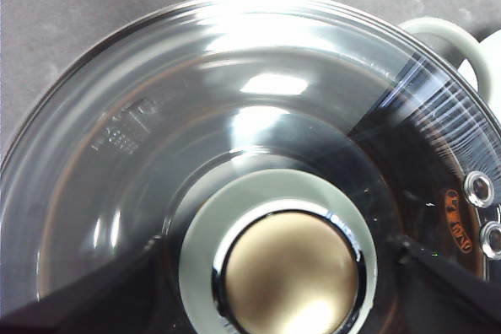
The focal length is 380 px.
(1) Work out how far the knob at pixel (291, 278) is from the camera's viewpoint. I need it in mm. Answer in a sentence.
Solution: The knob at pixel (291, 278) sits about 113 mm away.
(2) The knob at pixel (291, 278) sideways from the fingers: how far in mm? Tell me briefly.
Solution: Close to 5 mm to the right.
